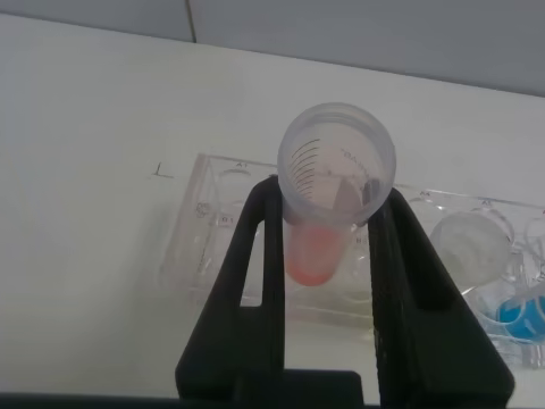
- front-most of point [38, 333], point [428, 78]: point [38, 333]
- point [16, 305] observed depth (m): 0.248
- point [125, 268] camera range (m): 0.261
